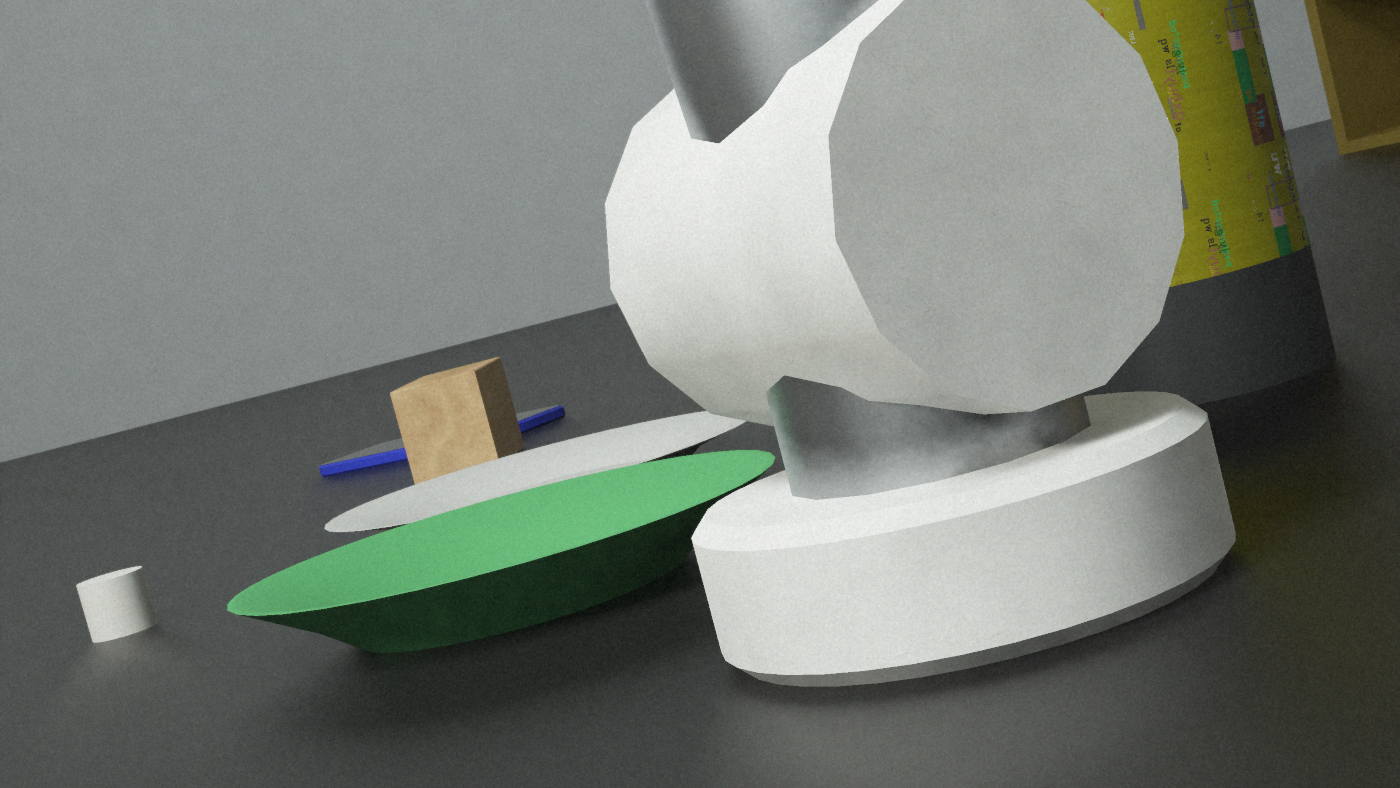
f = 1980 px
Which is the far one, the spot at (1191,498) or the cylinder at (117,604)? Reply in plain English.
The cylinder at (117,604) is deeper.
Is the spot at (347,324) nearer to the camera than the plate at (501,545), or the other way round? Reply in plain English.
The plate at (501,545) is closest.
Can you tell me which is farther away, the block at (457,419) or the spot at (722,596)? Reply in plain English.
The block at (457,419), by depth.
